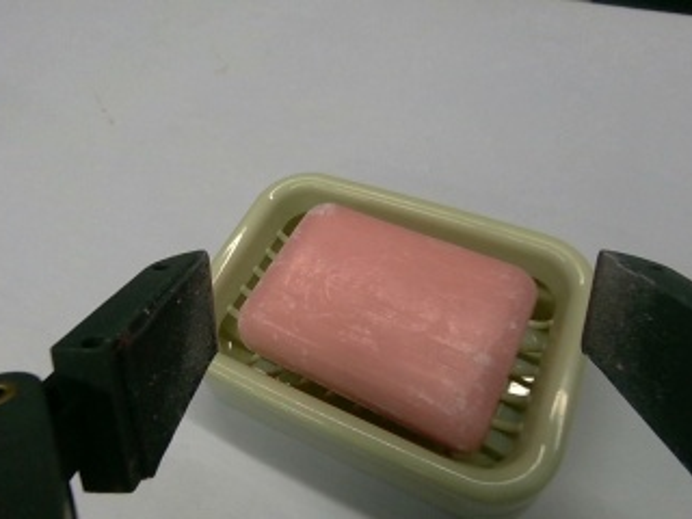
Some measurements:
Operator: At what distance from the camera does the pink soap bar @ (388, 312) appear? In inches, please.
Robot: 5.2 inches
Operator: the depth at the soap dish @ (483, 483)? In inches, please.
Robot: 4.6 inches
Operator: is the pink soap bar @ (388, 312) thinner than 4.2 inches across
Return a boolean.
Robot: true
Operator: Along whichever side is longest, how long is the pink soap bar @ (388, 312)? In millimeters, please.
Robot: 74 millimeters
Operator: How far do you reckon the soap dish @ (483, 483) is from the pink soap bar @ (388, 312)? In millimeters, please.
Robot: 49 millimeters
